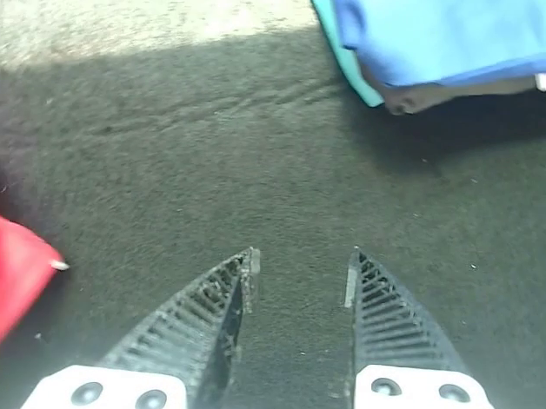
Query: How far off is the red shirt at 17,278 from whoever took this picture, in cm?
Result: Close to 20.7 cm.
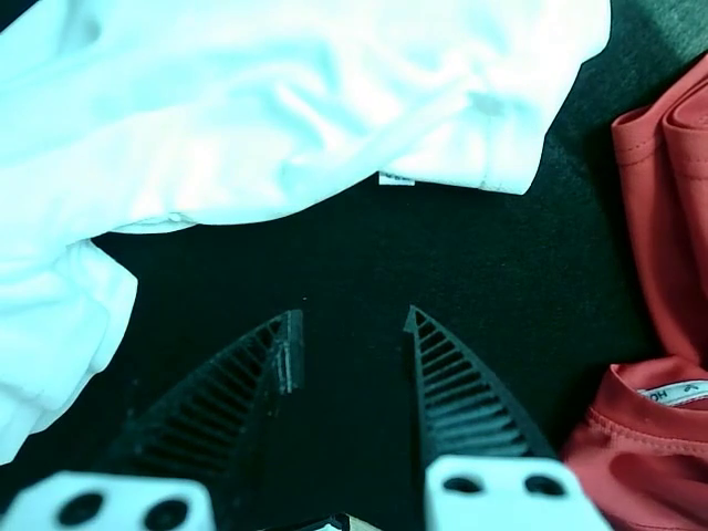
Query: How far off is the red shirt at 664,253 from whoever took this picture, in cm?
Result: Close to 20.3 cm.
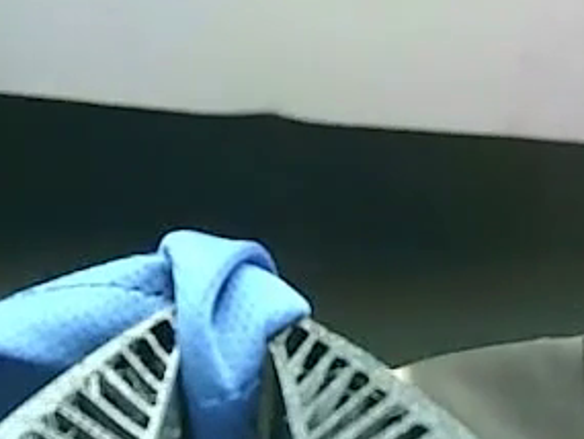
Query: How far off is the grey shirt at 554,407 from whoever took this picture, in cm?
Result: Close to 36.1 cm.
